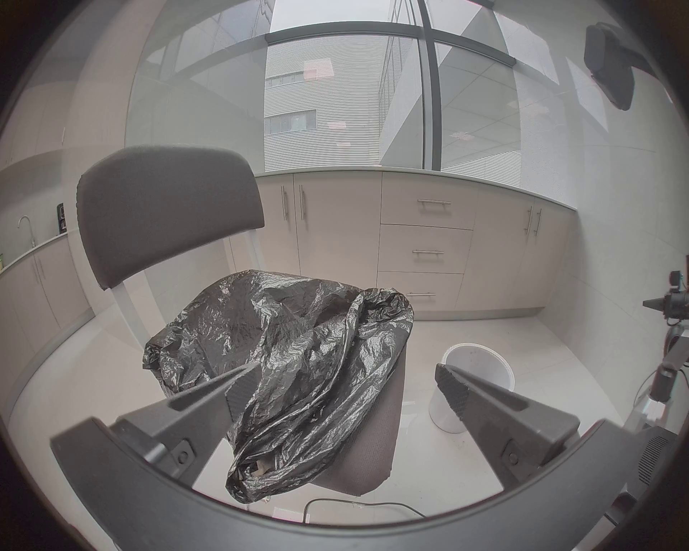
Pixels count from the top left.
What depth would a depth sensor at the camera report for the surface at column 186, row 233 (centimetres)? 25.6 centimeters
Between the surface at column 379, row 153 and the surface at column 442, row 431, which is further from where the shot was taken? the surface at column 379, row 153
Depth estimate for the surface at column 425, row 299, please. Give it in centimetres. 92.1 centimeters
